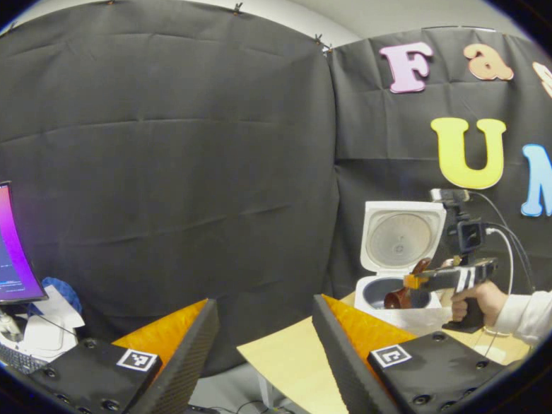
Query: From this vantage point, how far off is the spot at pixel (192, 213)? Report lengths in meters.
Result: Approx. 0.757 m
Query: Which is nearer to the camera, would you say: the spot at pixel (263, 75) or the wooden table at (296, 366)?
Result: The wooden table at (296, 366)
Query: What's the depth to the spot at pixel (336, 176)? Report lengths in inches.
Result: Approx. 47.1 in
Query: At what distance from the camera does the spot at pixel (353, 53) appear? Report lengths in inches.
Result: Approx. 39.7 in
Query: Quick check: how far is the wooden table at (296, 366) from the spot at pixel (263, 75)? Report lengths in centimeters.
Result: Approx. 123.8 cm
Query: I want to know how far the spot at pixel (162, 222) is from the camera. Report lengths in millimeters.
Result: Approx. 696 mm
